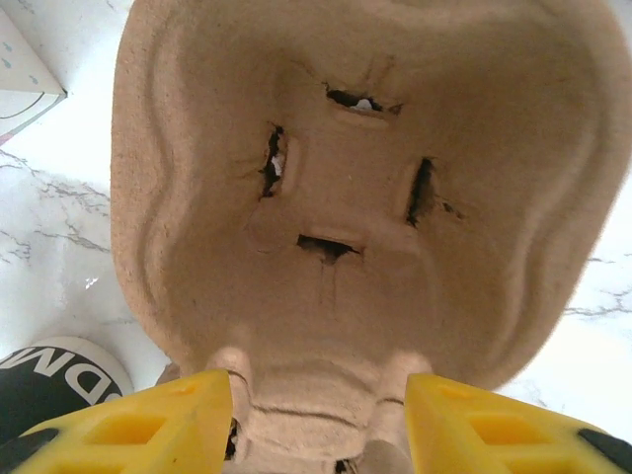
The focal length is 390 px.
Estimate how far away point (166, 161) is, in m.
0.080
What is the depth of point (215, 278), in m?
0.104
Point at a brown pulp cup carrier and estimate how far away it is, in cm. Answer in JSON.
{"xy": [365, 188], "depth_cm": 12.4}
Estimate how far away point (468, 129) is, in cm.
10.3
